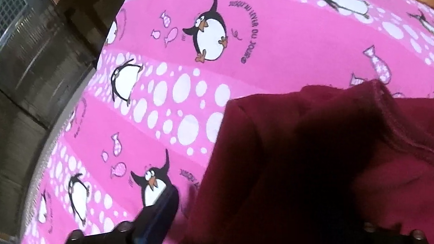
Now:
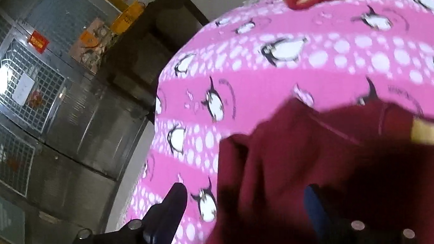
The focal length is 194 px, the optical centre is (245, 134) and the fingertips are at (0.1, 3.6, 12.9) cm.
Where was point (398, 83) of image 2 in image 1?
out of view
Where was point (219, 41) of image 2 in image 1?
out of view
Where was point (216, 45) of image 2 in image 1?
out of view
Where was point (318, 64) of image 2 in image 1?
[395, 36]
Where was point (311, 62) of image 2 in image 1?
[386, 28]
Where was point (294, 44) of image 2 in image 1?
[355, 1]
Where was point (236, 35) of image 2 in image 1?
out of view
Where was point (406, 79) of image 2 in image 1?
out of view
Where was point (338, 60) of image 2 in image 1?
[413, 43]
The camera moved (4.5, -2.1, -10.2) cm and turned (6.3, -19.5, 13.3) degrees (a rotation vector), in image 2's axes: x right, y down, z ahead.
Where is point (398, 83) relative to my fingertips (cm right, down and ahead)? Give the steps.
Same point in image 1: out of view, so can't triangulate
Depth by eye ≈ 11.8 cm
Right of the camera ≈ 12.6 cm
Down from the camera ≈ -4.2 cm
Offset = (right, down, depth) - fingertips = (12.6, -4.2, 11.8) - (0.1, 3.6, 12.9) = (12.5, -7.8, -1.1) cm
Between the fingers? no
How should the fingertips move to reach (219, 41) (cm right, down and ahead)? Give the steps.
Same point in image 1: out of view, so can't triangulate
Depth by eye ≈ 28.5 cm
Right of the camera ≈ -4.2 cm
Down from the camera ≈ -15.0 cm
Offset = (right, down, depth) - fingertips = (-4.2, -15.0, 28.5) - (0.1, 3.6, 12.9) = (-4.3, -18.6, 15.6) cm
Between the fingers? no
